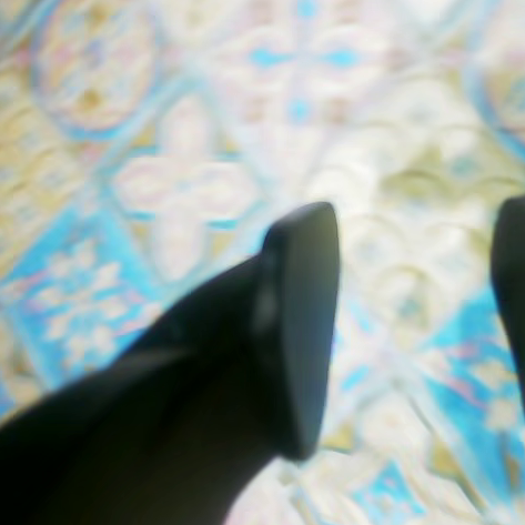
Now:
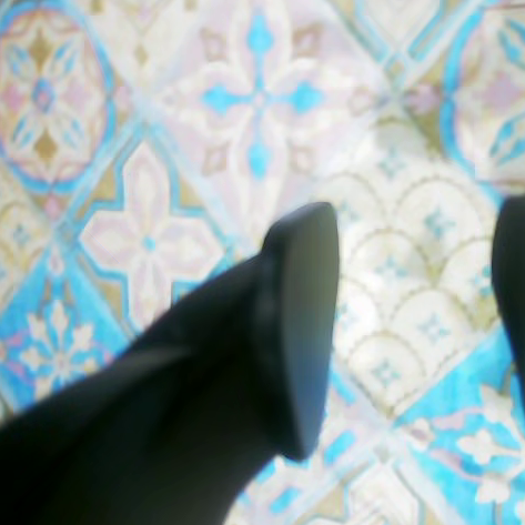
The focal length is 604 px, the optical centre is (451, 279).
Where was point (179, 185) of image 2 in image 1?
[218, 133]
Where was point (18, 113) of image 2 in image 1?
[66, 69]
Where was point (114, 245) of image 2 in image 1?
[148, 188]
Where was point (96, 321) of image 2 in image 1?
[123, 259]
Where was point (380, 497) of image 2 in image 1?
[390, 427]
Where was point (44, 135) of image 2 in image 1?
[90, 89]
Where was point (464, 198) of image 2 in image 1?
[482, 143]
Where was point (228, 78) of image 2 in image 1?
[274, 39]
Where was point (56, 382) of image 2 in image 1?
[74, 321]
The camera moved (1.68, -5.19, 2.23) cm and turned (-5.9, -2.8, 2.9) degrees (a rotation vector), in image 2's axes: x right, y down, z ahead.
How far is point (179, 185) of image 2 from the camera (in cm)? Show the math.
In image 1: (218, 133)
Lens distortion: small
With the camera's turn undone = (218, 133) rotated by (5.9, 2.8, -2.9) degrees = (236, 80)
Shift in y = 80 − 185 = -105 px
Pixels from centre = 80 − 279 = -199 px
Depth = (focal length × move down − pixels from centre × move ahead) / shift = (604 × (-5.19) − (-199) × 2.23) / (-105) = (-3134.76 − (-443.77)) / (-105) = -2690.99 / (-105) = 25.6 cm
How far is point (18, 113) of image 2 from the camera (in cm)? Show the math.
In image 1: (66, 69)
Lens distortion: small
With the camera's turn undone = (66, 69) rotated by (5.9, 2.8, -2.9) degrees = (80, 24)
Shift in y = 24 − 113 = -89 px
Pixels from centre = 24 − 279 = -255 px
Depth = (focal length × move down − pixels from centre × move ahead) / shift = (604 × (-5.19) − (-255) × 2.23) / (-89) = (-3134.76 − (-568.65)) / (-89) = -2566.11 / (-89) = 28.8 cm
